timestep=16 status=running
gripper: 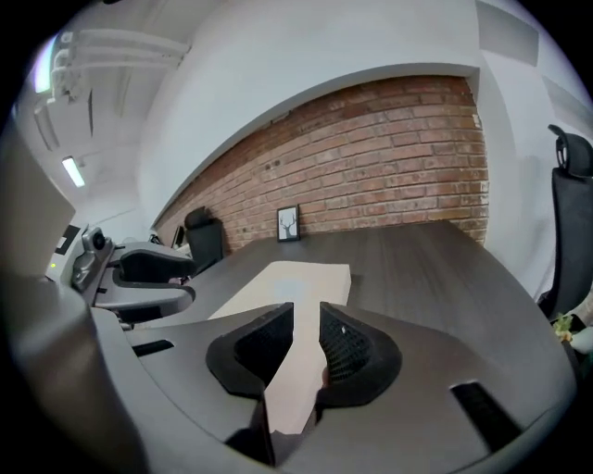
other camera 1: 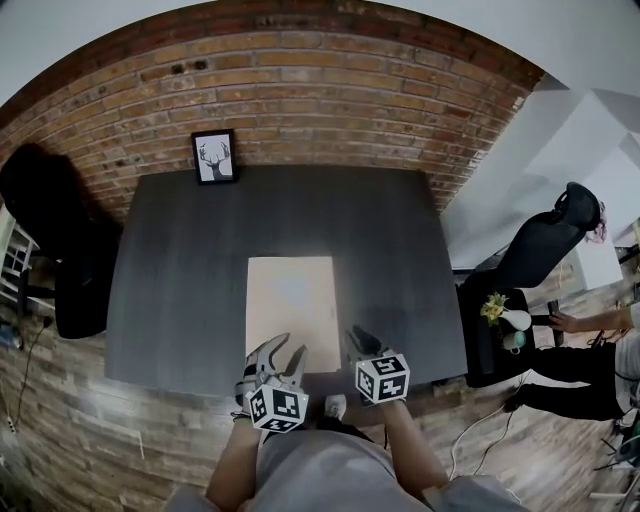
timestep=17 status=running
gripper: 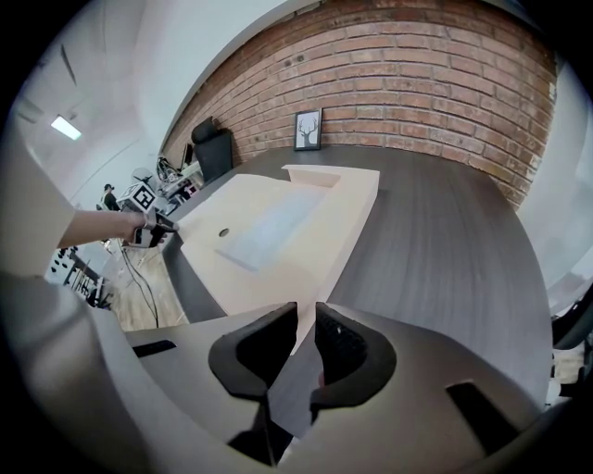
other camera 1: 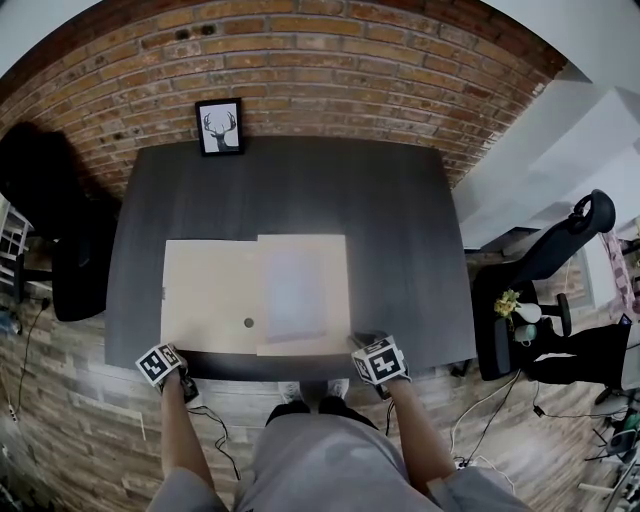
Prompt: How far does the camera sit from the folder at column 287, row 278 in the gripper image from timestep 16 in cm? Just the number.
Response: 34.2

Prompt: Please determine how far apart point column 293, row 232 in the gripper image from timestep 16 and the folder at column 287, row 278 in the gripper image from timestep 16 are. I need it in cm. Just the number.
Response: 44.5

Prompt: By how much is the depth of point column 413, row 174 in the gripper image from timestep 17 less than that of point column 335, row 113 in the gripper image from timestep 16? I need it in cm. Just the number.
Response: 19.4

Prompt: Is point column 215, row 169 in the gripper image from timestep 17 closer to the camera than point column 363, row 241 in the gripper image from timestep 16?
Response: nope

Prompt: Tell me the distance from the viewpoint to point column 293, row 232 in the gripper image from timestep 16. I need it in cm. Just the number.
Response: 76.9

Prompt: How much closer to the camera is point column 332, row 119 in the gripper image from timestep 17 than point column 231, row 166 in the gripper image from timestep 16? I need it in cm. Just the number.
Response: 34.1

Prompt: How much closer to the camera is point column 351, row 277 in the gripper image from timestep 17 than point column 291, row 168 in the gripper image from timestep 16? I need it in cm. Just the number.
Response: 53.3

